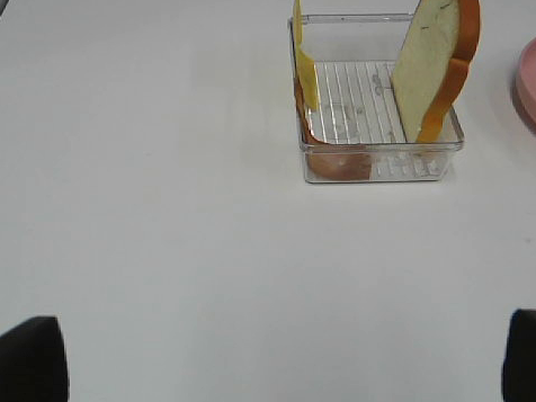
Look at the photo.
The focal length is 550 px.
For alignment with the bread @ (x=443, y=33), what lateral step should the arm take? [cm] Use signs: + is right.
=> 13.2
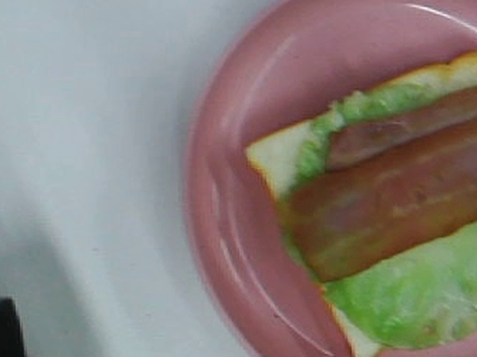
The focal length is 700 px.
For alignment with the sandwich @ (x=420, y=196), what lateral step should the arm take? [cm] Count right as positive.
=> 5.6
